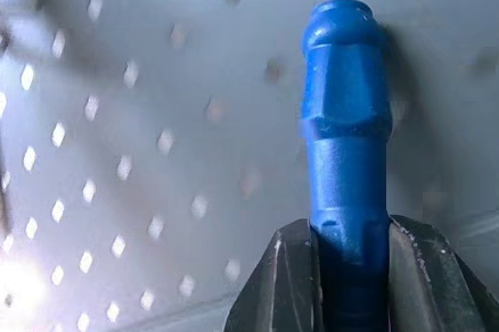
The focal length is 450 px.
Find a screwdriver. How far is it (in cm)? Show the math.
Pixel: (344, 115)
Opposite edges: (312, 225), (389, 223)
Apparent size = √((389 - 312)² + (225 - 223)²) = 77 px
Real size ≈ 1.6 cm
Distance = focal length × real size / apparent size = 450 × 1.6 / 77 = 9.4 cm
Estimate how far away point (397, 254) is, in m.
0.09
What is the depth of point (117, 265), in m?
0.16
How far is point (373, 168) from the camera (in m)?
0.09
